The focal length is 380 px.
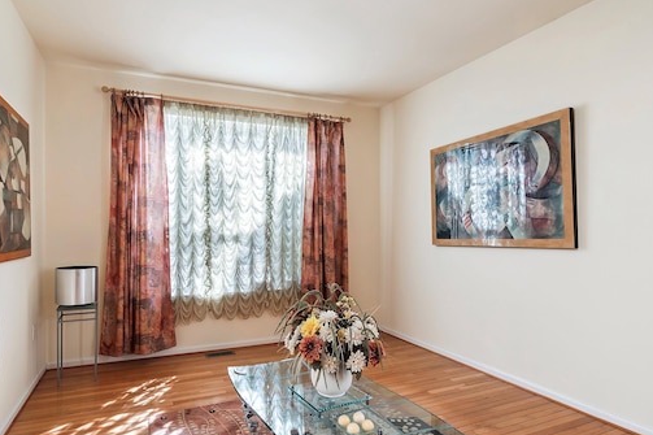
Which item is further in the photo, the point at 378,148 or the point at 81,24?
the point at 378,148

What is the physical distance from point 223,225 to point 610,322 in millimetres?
3346

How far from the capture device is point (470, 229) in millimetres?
3686

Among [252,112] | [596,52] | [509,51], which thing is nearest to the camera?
[596,52]

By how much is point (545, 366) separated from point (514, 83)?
2306 mm

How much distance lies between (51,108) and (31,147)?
630 millimetres

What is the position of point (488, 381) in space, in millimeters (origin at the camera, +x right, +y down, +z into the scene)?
(1376, 1404, 3298)

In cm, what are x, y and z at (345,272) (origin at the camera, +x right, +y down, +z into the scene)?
(22, 66, 456)

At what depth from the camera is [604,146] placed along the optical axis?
9.00ft

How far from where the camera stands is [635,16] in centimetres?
262

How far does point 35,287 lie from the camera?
3.03 metres

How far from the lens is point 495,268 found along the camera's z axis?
347cm

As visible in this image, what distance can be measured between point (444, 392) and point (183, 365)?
2348 millimetres

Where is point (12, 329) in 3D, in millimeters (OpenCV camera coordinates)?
(-2134, 758, 2388)

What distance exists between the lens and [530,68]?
325cm

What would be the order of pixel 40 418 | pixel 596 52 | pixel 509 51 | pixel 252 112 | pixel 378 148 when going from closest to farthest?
pixel 40 418, pixel 596 52, pixel 509 51, pixel 252 112, pixel 378 148

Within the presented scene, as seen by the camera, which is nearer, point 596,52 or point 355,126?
point 596,52

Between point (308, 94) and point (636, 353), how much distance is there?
373 centimetres

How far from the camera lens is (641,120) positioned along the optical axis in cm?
256

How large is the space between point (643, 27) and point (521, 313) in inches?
83.3

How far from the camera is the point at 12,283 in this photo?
2.41 metres

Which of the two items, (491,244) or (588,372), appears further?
(491,244)

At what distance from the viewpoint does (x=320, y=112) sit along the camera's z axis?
4638mm
